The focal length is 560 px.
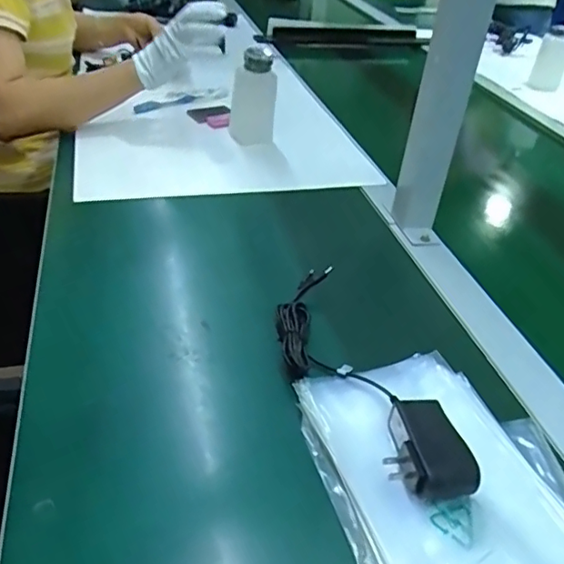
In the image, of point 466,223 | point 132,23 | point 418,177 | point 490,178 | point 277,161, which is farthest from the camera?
point 466,223

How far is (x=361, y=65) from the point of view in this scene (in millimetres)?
1574

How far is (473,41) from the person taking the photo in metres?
0.568

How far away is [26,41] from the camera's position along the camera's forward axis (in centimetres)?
84.6

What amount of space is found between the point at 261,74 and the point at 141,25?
43.7cm

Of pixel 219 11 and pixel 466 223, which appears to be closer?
pixel 219 11

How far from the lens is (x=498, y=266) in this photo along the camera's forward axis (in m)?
2.440

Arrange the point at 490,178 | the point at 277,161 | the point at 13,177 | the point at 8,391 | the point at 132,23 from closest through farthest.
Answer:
the point at 8,391 → the point at 277,161 → the point at 13,177 → the point at 132,23 → the point at 490,178

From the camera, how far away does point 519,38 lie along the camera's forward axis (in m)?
1.544

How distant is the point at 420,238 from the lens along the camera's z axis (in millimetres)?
676

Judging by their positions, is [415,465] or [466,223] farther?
[466,223]

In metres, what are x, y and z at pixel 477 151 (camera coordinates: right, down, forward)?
(0.705, -0.472, 2.030)

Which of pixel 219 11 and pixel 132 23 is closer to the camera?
pixel 219 11

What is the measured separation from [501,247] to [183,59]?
1909mm

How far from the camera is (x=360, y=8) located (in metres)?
2.439

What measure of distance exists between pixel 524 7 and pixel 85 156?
1577mm

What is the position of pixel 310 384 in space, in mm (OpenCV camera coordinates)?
(23, 84, 459)

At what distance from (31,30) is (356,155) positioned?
53.5 cm

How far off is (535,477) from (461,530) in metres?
0.074

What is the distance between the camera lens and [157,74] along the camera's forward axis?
851mm

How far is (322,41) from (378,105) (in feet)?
0.929

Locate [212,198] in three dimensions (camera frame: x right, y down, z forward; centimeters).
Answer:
(-8.9, -10.7, 72.1)

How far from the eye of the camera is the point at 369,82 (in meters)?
1.605
